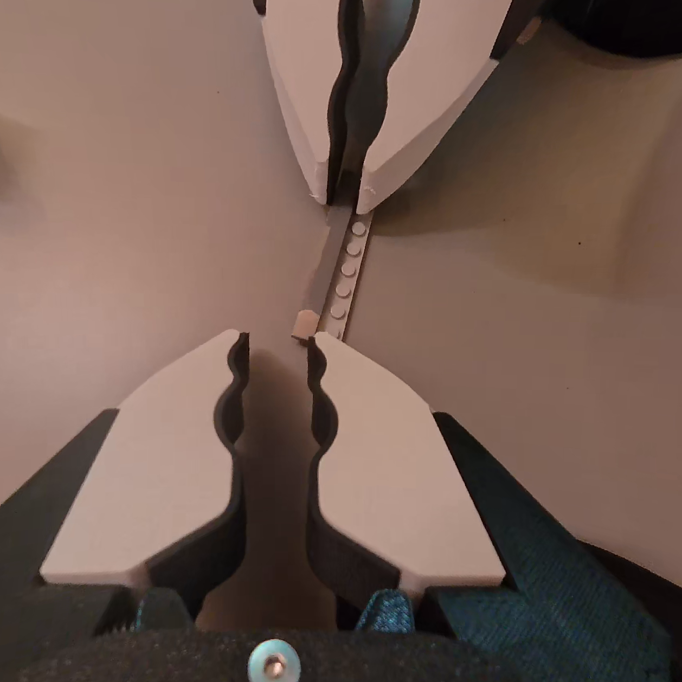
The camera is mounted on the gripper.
Point 427,572 is at a depth of 6cm.
When point 419,514 and point 296,606 are compared by camera distance, the farther is point 296,606.
Looking through the camera, point 178,253 is about 16cm away.
The depth at point 284,133 is 17cm.
distance from point 296,606 to point 648,188 is roughly 20cm
